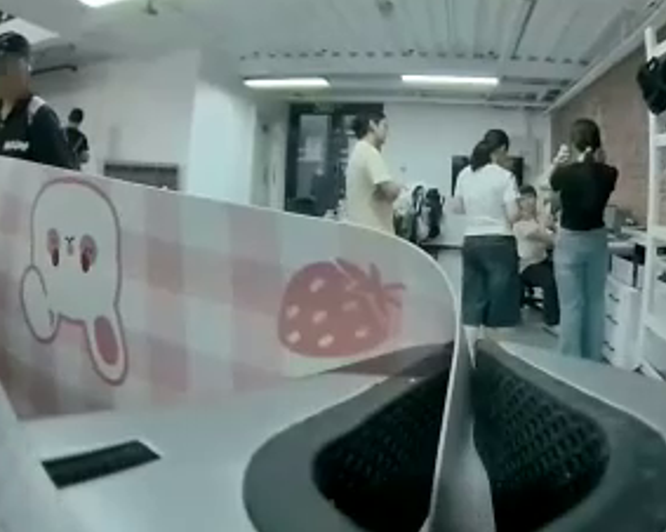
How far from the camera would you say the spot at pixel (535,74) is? 340.1 centimeters
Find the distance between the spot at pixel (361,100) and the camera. 506.8 centimeters
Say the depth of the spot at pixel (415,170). 501.2 centimeters
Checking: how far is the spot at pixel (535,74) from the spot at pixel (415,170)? 221.5 centimeters
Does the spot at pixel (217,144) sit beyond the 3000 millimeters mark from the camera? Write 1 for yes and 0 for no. 1
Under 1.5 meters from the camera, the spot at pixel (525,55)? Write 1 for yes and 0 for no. 0
